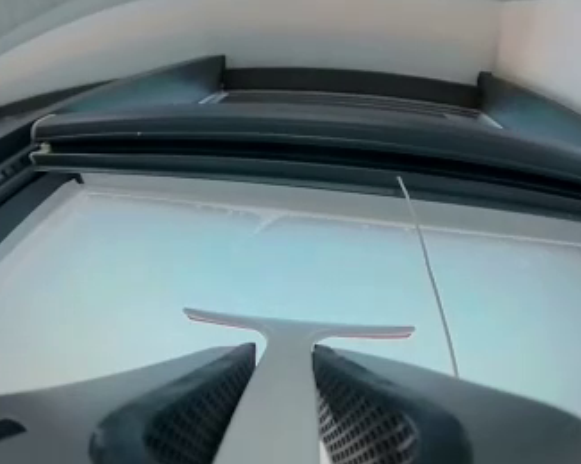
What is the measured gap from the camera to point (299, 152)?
0.732ft

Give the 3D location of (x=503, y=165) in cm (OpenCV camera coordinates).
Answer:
(18.2, -5.5, 19.3)

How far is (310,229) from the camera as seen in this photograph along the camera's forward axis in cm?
27.5

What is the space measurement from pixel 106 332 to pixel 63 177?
269 millimetres

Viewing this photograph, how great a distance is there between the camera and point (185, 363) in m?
0.09

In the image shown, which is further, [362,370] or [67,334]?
[67,334]

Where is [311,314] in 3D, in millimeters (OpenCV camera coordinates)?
(16, 64, 202)

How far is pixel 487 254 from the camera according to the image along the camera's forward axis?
0.24 metres

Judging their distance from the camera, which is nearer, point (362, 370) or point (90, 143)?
point (362, 370)

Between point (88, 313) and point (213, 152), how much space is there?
178 mm

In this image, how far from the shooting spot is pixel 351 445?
8.1cm

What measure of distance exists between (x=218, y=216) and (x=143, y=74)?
20.07 inches

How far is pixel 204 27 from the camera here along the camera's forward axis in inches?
29.79

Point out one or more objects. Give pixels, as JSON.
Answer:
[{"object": "glass", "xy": [519, 290]}]

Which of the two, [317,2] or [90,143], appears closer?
[90,143]

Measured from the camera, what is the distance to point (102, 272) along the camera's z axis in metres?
0.23

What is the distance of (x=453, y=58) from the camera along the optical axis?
685 mm

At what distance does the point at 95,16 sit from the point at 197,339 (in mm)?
1313
